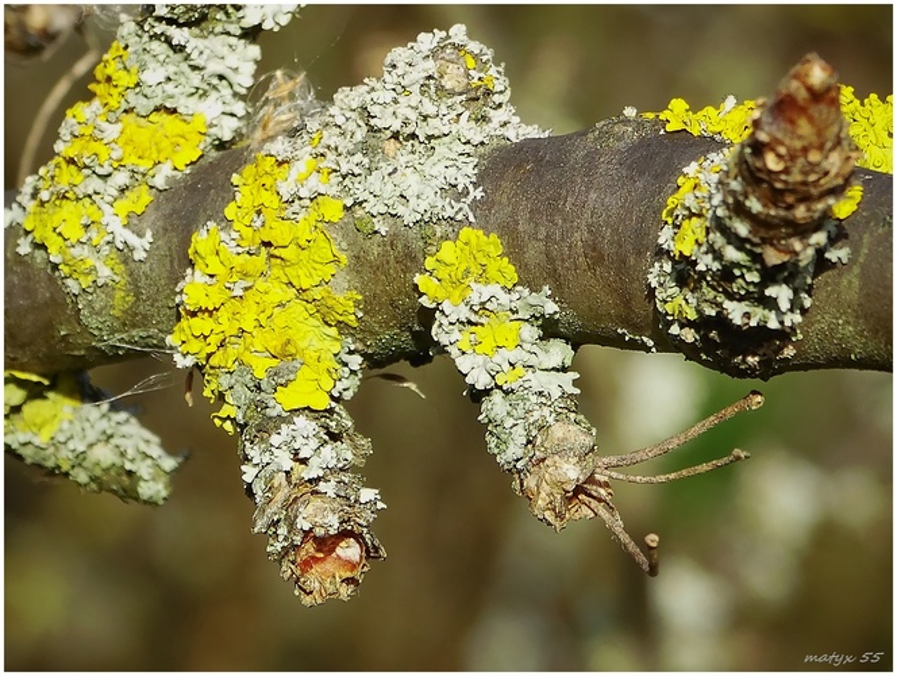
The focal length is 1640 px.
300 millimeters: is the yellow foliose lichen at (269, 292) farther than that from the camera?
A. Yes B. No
B
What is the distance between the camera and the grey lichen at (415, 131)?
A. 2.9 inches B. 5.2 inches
B
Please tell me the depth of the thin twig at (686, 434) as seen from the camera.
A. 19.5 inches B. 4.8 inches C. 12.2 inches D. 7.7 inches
B
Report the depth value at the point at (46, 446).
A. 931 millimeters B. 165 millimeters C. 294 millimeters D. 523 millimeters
B
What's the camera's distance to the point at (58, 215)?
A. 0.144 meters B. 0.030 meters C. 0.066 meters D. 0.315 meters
A
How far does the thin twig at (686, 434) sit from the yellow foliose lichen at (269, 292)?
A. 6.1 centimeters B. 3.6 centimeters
B
